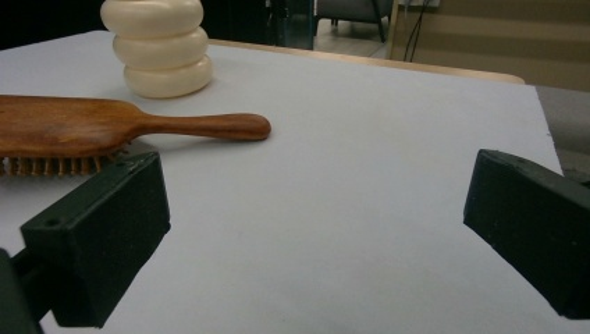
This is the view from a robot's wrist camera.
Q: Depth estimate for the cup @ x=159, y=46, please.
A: About 31 cm from the camera.
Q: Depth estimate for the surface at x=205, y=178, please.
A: About 22 cm from the camera.
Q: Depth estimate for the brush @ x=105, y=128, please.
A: About 22 cm from the camera.
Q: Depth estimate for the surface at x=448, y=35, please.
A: About 133 cm from the camera.
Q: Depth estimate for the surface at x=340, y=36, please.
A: About 343 cm from the camera.
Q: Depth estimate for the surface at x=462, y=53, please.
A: About 134 cm from the camera.
